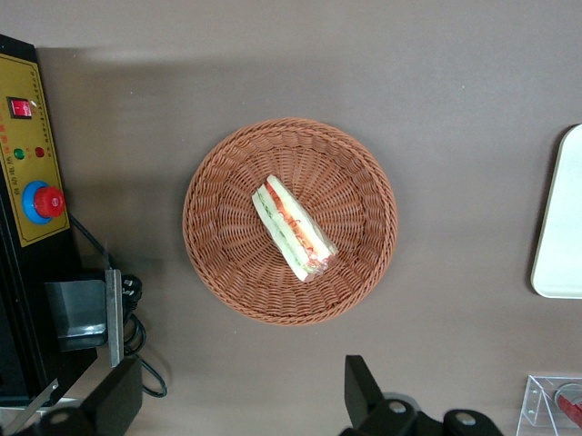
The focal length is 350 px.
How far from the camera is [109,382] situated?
0.383 ft

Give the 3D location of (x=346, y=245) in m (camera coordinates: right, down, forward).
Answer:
(0.079, 0.035, 0.529)

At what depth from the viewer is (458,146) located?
1.652 feet

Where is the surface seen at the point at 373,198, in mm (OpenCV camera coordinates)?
(110, -33, 488)

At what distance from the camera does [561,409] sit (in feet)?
1.969

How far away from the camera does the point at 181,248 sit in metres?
0.552

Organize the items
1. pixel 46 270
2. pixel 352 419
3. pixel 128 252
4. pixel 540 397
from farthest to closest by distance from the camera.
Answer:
1. pixel 540 397
2. pixel 128 252
3. pixel 46 270
4. pixel 352 419

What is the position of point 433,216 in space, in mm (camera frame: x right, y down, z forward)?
(211, -9, 530)

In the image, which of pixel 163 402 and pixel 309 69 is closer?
pixel 309 69

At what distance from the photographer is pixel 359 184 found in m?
0.500

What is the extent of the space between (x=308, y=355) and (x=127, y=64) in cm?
52.5

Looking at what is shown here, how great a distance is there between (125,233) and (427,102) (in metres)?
0.490

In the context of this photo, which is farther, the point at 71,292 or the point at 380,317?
the point at 380,317

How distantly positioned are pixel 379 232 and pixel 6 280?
470mm

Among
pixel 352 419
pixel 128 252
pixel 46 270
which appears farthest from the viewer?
pixel 128 252

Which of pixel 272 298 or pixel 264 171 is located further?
pixel 272 298

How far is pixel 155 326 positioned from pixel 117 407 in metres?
0.513

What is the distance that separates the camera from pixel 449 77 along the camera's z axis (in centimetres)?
48.1

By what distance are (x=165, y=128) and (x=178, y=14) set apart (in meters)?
0.152

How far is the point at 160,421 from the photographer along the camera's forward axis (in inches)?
25.19

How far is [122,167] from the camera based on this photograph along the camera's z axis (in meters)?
0.522

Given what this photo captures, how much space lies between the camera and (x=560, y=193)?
1.684 ft

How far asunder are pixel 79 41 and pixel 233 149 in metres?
0.263
